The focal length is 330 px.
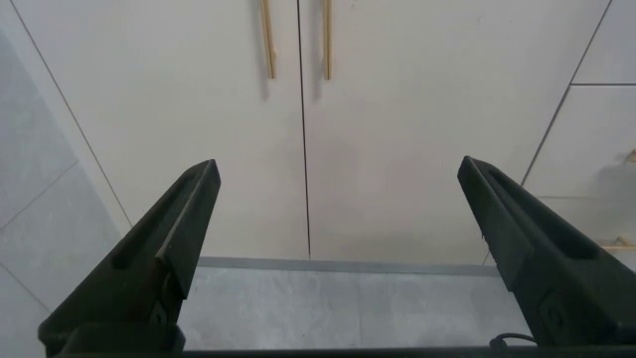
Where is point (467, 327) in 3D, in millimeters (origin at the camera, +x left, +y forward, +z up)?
(-350, 750, -337)

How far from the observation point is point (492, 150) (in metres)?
0.562

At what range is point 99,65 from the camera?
500mm

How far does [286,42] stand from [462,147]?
1.119ft

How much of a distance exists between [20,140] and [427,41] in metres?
0.643

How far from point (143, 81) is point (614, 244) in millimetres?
972

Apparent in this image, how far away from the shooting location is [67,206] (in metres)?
0.592

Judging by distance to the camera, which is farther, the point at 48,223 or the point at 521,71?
the point at 48,223

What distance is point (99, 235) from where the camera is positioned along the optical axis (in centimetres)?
66.6

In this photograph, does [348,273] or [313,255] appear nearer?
[313,255]

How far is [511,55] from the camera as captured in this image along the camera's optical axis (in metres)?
0.462

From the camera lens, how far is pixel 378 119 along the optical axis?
0.535 metres

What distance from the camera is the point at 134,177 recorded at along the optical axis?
2.082 ft

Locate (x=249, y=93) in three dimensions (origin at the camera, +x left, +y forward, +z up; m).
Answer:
(0.107, 0.517, 0.142)

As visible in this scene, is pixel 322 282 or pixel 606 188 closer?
pixel 606 188

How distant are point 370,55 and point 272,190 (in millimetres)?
309

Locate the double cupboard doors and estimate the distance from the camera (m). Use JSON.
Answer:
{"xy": [302, 118], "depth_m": 0.542}

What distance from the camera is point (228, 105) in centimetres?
53.1
